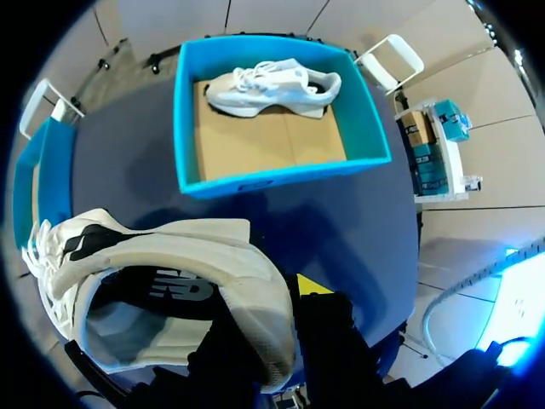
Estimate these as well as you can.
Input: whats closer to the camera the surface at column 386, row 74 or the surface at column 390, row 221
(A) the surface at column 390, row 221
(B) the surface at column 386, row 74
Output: (A)
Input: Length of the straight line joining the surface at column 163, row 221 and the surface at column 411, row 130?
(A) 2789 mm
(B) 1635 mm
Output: (B)
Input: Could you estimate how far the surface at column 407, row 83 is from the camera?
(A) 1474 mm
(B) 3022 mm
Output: (A)
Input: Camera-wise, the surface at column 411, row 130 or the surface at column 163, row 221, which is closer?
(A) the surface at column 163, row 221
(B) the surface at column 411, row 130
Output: (A)
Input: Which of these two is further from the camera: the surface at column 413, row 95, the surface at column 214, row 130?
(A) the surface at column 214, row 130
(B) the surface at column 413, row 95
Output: (B)
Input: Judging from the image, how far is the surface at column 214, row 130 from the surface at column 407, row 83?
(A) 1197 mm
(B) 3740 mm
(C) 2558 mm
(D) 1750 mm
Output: (C)
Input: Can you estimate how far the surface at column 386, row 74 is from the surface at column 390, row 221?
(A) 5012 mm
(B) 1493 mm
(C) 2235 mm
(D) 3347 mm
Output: (B)
